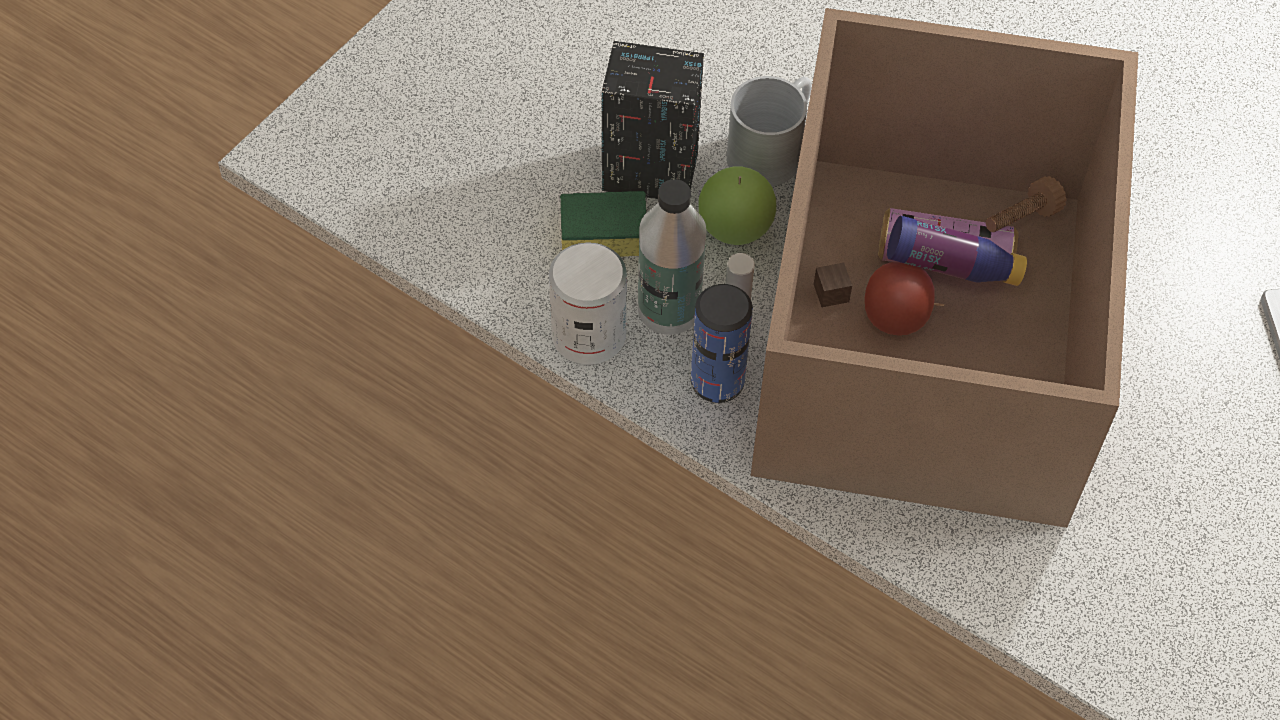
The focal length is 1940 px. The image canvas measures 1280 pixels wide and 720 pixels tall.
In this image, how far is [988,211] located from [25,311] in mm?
1469

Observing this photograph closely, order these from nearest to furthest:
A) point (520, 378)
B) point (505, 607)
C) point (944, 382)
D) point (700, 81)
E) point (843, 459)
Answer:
1. point (944, 382)
2. point (843, 459)
3. point (700, 81)
4. point (505, 607)
5. point (520, 378)

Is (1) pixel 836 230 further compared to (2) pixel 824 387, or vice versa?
(1) pixel 836 230

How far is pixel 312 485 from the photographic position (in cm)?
263.6

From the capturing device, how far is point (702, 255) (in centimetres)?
184.0

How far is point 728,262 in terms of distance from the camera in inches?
73.52

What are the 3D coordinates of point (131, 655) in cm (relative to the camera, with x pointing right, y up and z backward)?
(-65.6, -38.1, -249.9)

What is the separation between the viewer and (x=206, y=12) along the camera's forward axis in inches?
121.92

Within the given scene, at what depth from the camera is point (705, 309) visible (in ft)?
5.834

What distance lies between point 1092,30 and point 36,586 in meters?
1.511

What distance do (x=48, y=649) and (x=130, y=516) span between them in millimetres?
210

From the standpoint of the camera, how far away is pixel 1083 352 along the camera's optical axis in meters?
1.795

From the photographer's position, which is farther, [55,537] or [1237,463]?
[55,537]

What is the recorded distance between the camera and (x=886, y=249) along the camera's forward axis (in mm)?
1936

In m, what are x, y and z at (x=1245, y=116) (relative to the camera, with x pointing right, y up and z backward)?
(0.652, 0.262, -2.084)

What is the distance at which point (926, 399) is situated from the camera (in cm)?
167.2

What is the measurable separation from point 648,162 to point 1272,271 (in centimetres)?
64.6
